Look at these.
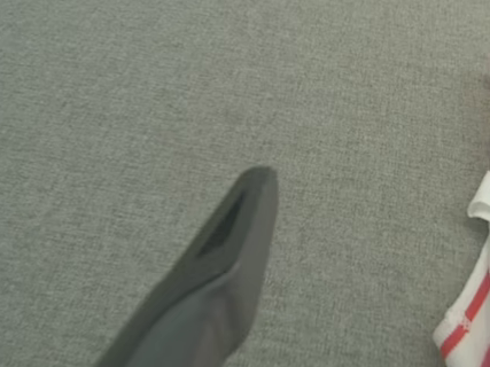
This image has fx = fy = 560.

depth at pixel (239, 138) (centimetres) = 22
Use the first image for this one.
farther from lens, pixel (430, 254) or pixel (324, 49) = pixel (324, 49)
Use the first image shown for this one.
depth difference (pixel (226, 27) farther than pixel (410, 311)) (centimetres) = 9
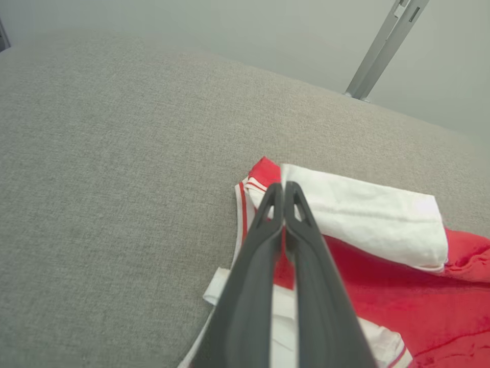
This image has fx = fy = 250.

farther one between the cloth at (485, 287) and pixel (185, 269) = cloth at (485, 287)
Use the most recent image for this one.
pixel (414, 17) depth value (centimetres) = 54
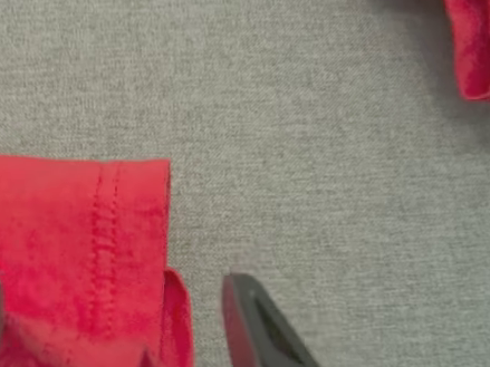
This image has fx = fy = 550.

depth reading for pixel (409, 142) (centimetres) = 20
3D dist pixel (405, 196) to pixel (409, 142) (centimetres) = 2
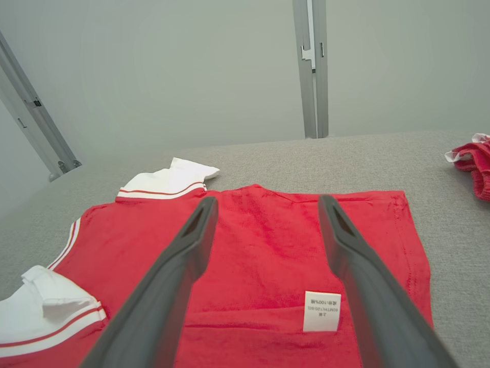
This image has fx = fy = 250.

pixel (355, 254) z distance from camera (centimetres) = 8
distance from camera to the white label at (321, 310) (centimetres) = 18
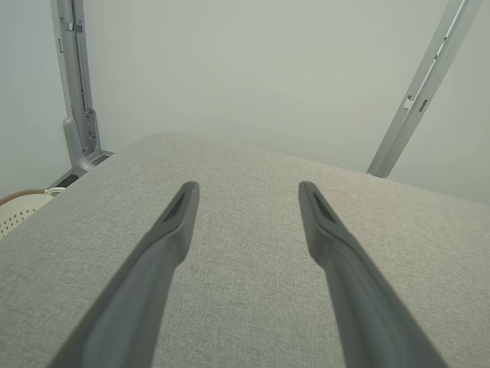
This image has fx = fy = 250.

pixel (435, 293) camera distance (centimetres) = 28
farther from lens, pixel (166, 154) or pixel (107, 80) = pixel (107, 80)
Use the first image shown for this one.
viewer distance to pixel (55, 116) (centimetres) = 24
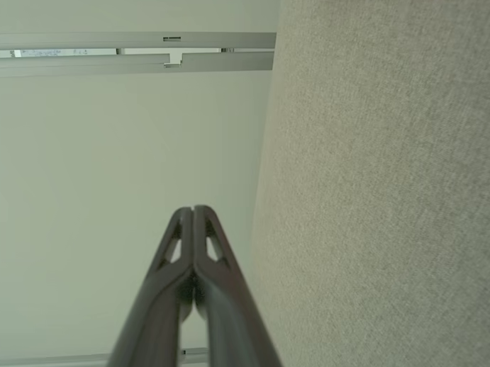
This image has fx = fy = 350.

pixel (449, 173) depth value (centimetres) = 18
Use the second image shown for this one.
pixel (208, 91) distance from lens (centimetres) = 32
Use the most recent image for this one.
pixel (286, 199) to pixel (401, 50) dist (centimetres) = 20
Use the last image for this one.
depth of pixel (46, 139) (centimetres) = 73
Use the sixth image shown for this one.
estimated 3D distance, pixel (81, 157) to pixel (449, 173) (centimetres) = 76
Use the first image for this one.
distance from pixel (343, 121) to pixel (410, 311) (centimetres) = 9
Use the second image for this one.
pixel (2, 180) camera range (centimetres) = 20
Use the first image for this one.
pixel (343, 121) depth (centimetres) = 23
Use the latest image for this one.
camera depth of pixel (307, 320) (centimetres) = 34
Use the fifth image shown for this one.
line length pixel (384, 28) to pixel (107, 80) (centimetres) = 82
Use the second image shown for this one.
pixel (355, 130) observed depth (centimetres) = 34
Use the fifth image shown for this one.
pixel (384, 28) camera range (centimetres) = 61
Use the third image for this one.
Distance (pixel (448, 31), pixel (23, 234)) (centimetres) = 17
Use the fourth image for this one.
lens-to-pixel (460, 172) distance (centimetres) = 31
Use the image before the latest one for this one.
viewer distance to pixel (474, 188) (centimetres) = 79
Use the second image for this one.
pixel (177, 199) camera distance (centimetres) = 22
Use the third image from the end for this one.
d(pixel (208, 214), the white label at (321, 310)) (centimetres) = 14
